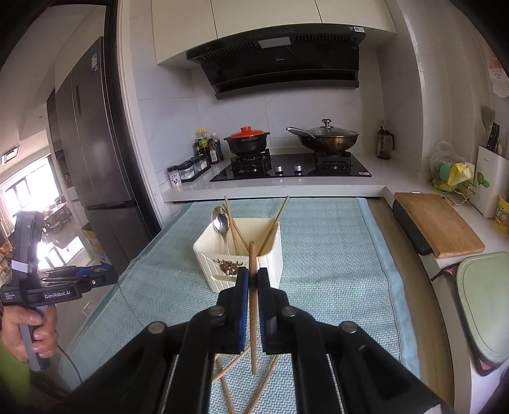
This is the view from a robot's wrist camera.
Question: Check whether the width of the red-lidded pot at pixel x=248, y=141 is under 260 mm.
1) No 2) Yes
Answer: 2

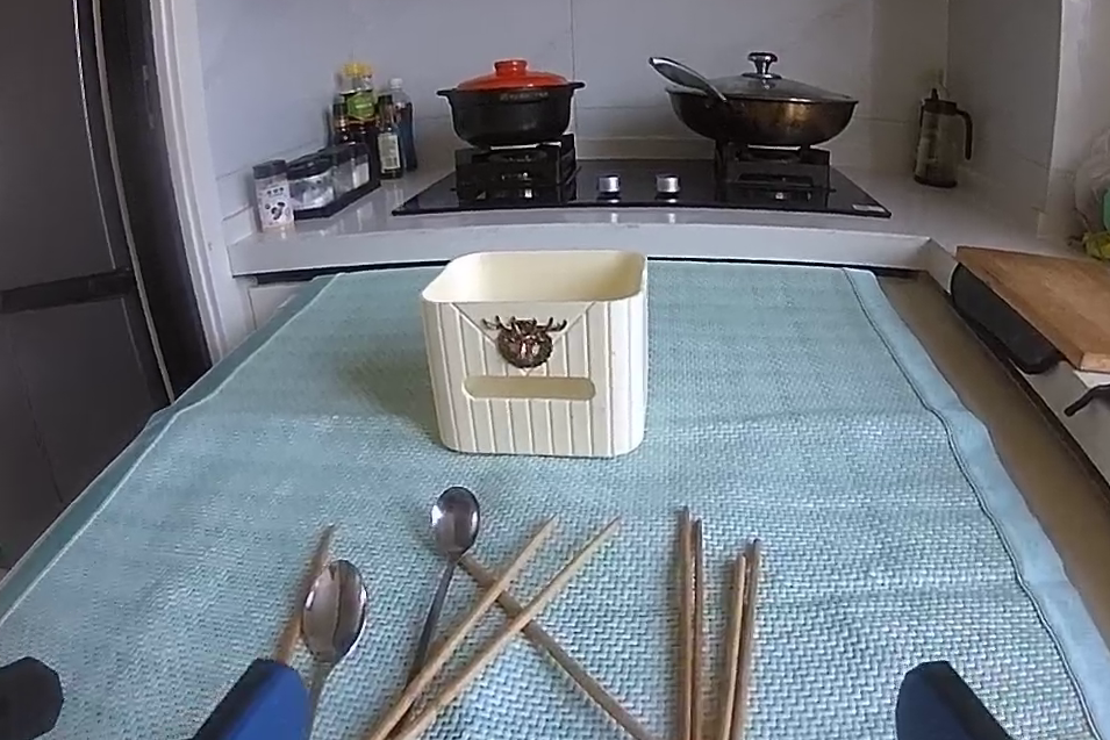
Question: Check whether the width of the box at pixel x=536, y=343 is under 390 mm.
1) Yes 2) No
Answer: 1

